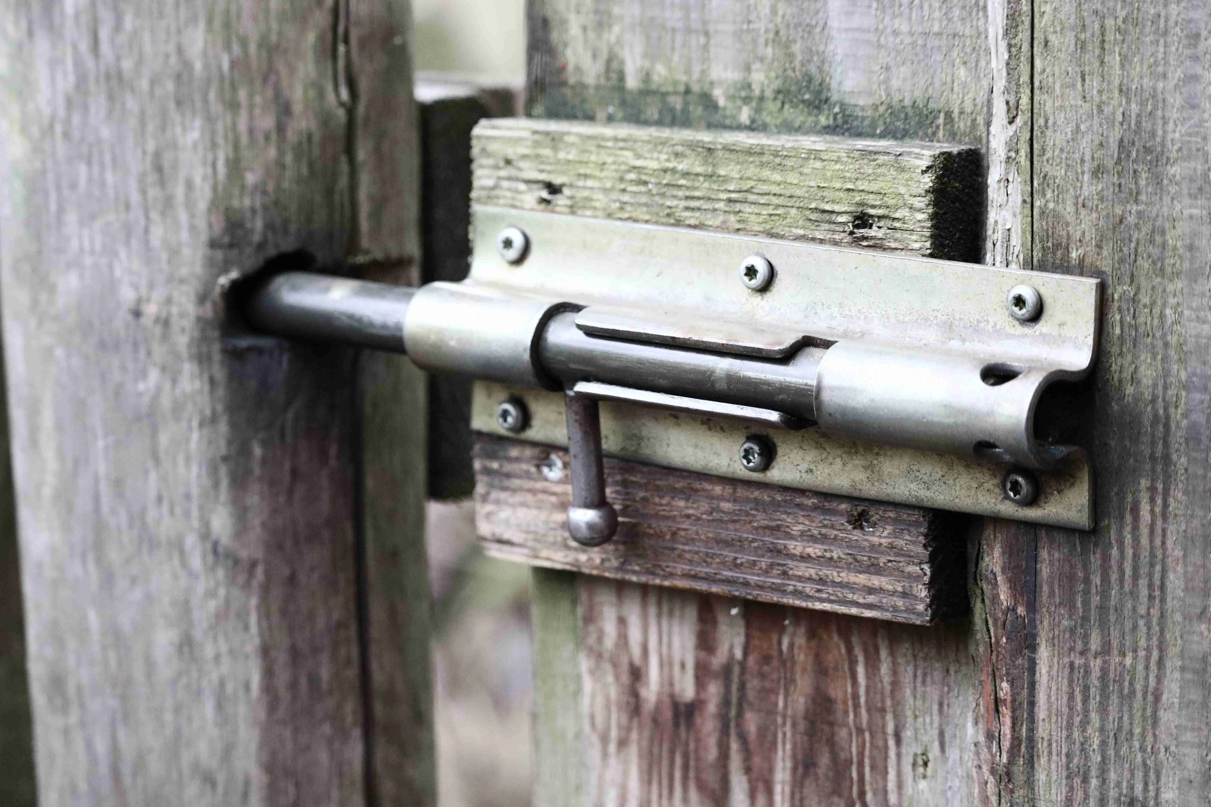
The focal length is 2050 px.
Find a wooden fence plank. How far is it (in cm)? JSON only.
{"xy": [741, 184], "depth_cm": 47.8}
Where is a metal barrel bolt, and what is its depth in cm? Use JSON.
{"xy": [727, 350], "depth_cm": 45.7}
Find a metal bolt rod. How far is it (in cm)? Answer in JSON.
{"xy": [682, 369], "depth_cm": 46.4}
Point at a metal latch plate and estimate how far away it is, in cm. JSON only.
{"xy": [814, 312], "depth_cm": 46.5}
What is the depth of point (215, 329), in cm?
56.2
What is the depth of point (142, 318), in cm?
56.7
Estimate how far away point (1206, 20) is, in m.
0.420
